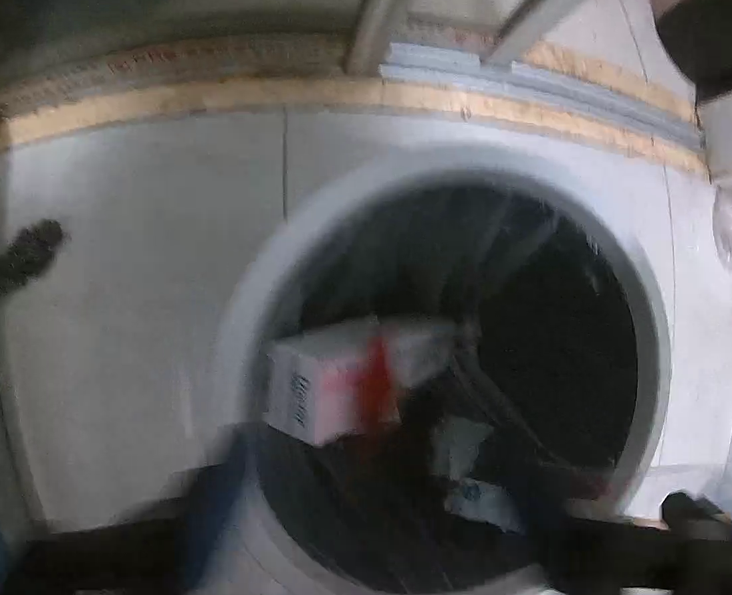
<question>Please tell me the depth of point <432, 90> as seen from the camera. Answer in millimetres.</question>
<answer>around 465 millimetres</answer>
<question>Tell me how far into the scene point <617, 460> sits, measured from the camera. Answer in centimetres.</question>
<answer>around 20.5 centimetres</answer>
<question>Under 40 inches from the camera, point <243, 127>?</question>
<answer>yes</answer>
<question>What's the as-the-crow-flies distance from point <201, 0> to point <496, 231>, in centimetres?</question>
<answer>around 34.1 centimetres</answer>
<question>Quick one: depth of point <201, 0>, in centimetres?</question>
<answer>around 29.0 centimetres</answer>
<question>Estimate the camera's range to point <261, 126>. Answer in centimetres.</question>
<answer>around 43.1 centimetres</answer>
